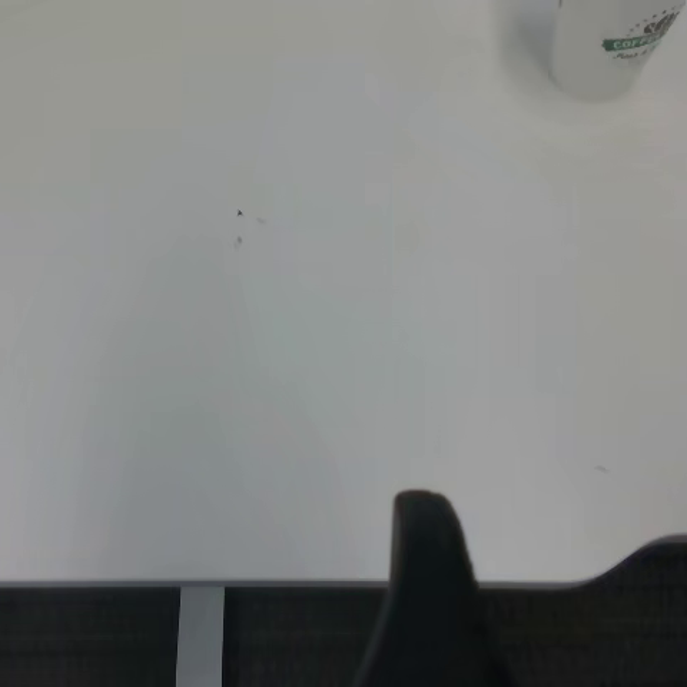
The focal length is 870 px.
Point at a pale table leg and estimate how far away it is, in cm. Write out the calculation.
Pixel: (202, 601)
Opposite edges: (177, 636), (222, 637)
Apparent size = sqrt((222 - 177)^2 + (637 - 636)^2) = 45 px
Actual size: about 6.4 cm
Distance from the camera = focal length * actual size / apparent size = 870 * 6.4 / 45 = 123.7 cm
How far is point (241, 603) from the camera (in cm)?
131.1
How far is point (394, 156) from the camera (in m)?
0.589
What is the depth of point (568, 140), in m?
0.589
